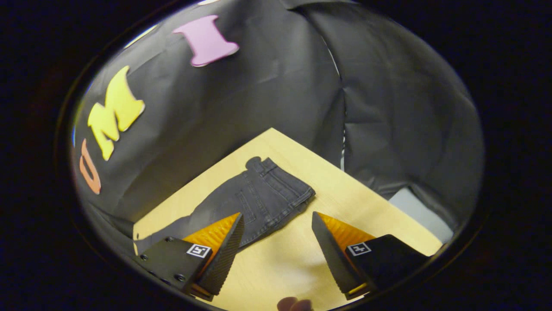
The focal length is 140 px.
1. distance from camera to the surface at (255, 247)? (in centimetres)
18.8 cm
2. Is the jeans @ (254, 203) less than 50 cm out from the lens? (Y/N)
Y
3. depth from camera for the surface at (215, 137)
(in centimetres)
43.5 cm
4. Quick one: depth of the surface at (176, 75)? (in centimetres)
26.3 cm
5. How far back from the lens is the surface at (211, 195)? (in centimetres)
32.1 cm
